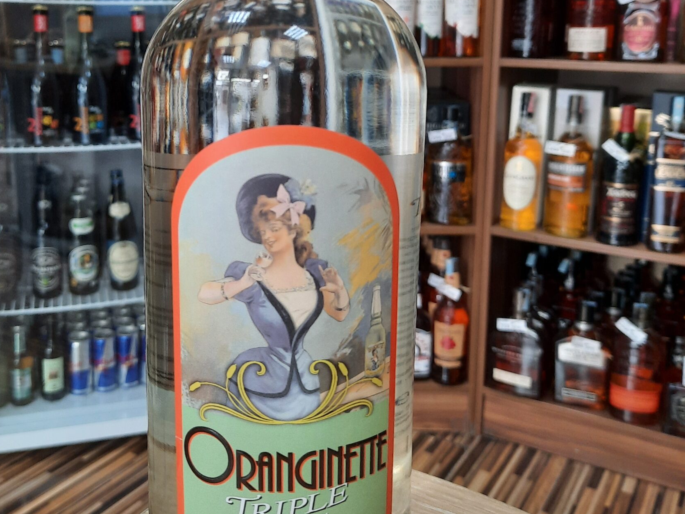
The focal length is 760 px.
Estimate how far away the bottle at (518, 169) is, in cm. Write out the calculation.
Endpoints: (527, 91), (518, 229)
Real size ≈ 30.1 cm
Apparent size = √((527 - 518)² + (229 - 91)²) = 138 px
Depth = focal length · real size / apparent size = 760 · 30.1 / 138 = 165.8 cm
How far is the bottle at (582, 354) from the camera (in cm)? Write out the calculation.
Endpoints: (586, 299), (580, 406)
Real size ≈ 23.0 cm
Apparent size = √((586 - 580)² + (406 - 299)²) = 107 px
Depth = focal length · real size / apparent size = 760 · 23.0 / 107 = 163.4 cm
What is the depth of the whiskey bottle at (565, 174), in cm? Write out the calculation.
Endpoints: (572, 95), (567, 237)
Real size ≈ 29.6 cm
Apparent size = √((572 - 567)² + (237 - 95)²) = 142 px
Depth = focal length · real size / apparent size = 760 · 29.6 / 142 = 158.4 cm
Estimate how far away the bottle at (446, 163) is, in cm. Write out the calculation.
Endpoints: (449, 103), (449, 224)
Real size ≈ 26.7 cm
Apparent size = 224 - 103 = 121 px
Depth = focal length · real size / apparent size = 760 · 26.7 / 121 = 167.7 cm
